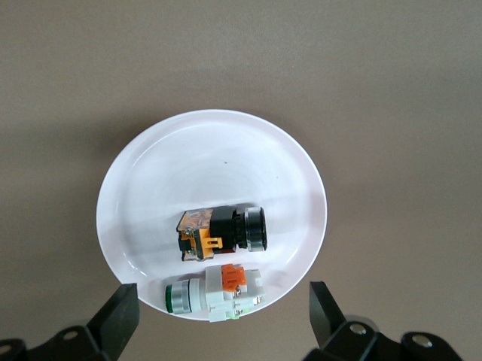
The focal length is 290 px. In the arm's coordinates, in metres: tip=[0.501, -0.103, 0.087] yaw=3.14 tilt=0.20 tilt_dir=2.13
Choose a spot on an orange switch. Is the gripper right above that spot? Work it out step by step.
Orange switch: at (220, 234)
Where the gripper would land: (219, 241)
Gap right in the picture ~ 0.001 m
Gap up in the picture ~ 0.006 m
Picture right, in the arm's axes = (cos(yaw), sin(yaw)) = (cos(3.14), sin(3.14)) = (-1.000, 0.002)
Picture up, in the arm's axes = (-sin(yaw), cos(yaw)) = (-0.002, -1.000)
Move = gap right * picture right + gap up * picture up = 0.001 * (-1.000, 0.002) + 0.006 * (-0.002, -1.000) = (-0.001, -0.006) m
New position = tip + move = (0.501, -0.103) + (-0.001, -0.006) = (0.500, -0.109) m
Length of the move = sqrt((-0.001)**2 + (-0.006)**2) = 0.006 m
Lined up (within 0.02 m)? 0.006 < 0.02, so yes
